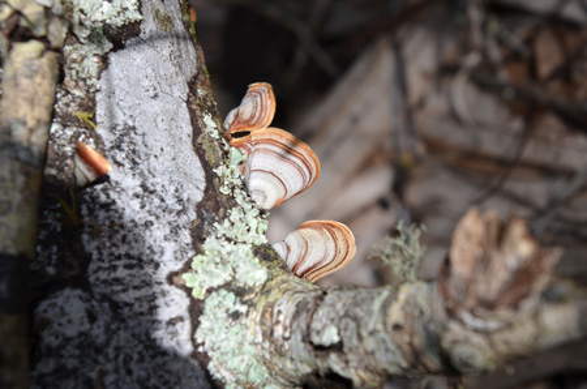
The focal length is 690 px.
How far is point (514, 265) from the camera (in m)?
0.116
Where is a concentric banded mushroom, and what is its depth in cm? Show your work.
Position in the image: (275, 166)
Endpoints: (241, 137), (304, 189)
Apparent span = √((304 − 241)² + (189 − 137)²) = 82 px
Actual span ≈ 2.0 cm
Distance = focal length × actual span / apparent span = 690 × 2.0 / 82 = 16.8 cm
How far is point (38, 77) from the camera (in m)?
0.141
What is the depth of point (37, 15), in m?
0.141
